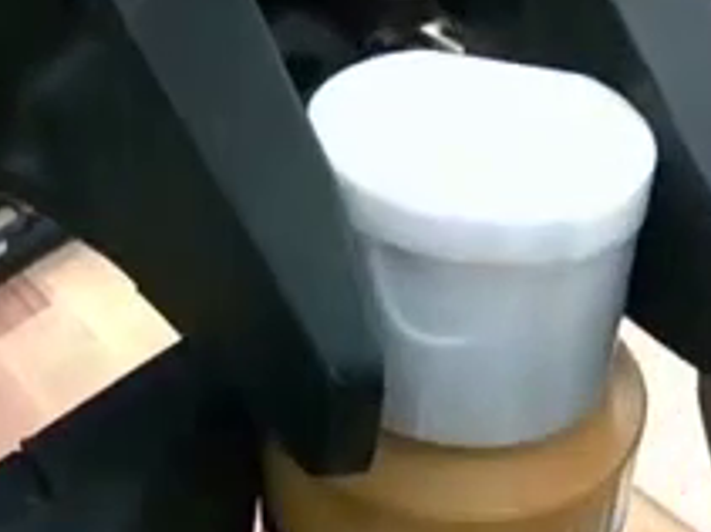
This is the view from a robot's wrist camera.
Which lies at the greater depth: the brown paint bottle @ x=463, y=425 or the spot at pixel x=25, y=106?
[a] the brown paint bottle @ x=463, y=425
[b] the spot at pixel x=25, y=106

b

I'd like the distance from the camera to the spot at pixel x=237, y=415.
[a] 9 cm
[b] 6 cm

a

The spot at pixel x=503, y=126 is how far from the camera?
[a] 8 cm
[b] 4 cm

a

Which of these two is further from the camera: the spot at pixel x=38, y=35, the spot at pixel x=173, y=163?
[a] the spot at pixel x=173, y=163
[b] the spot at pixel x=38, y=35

b

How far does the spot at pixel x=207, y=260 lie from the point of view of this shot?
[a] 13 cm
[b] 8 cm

b

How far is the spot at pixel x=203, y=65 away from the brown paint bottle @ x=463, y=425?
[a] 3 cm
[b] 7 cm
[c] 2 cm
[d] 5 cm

a

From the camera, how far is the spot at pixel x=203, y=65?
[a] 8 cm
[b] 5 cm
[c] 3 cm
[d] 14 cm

a

